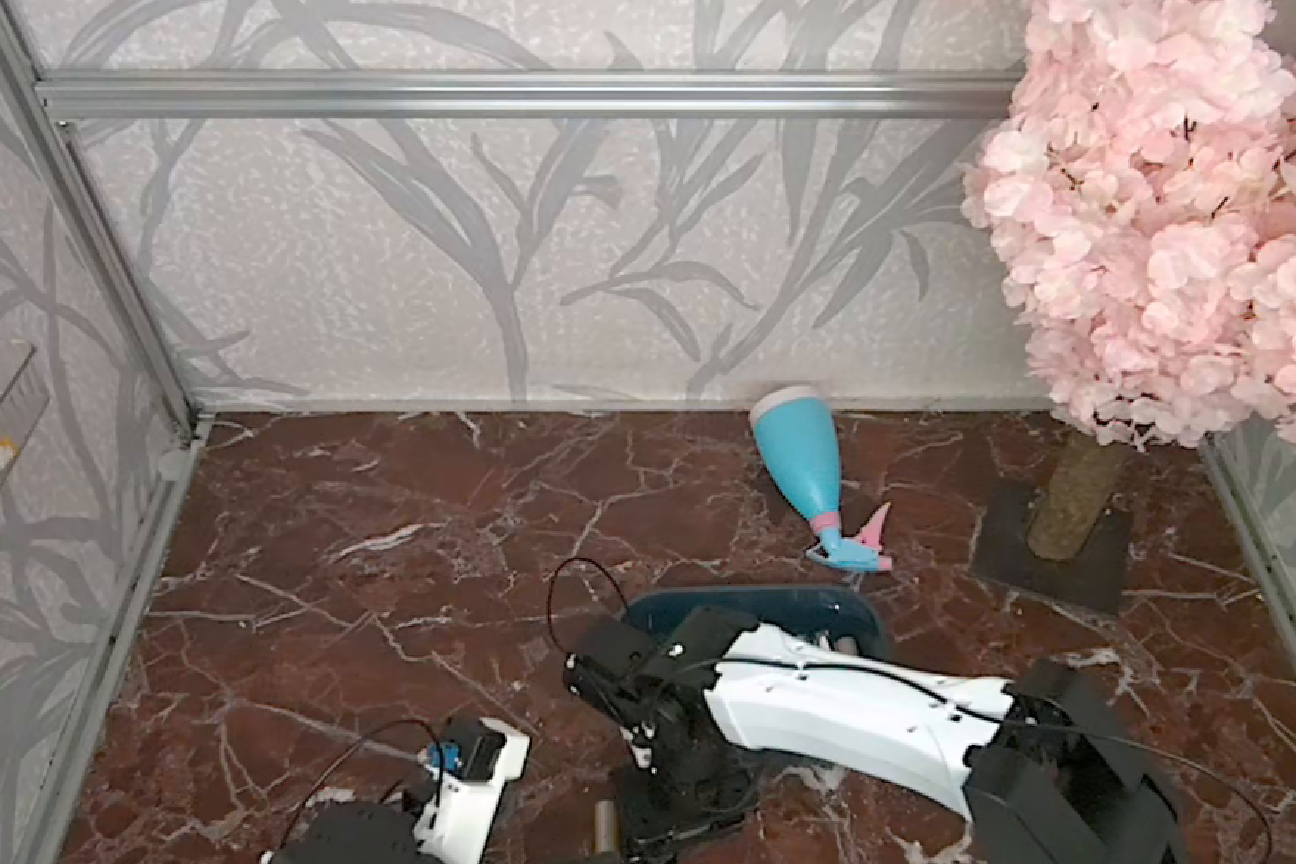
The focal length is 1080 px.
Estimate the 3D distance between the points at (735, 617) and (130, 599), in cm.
74.0
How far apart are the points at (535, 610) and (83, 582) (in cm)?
45.6
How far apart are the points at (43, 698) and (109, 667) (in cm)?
6.5
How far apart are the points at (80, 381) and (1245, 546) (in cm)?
120.9
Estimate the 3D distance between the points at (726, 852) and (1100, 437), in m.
0.46
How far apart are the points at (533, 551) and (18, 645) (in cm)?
47.5
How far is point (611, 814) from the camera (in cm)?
91.4
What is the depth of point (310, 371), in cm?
123.7
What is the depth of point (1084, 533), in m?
1.06
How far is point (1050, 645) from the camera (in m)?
1.04
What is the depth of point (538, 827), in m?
0.92
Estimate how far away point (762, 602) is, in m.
1.06
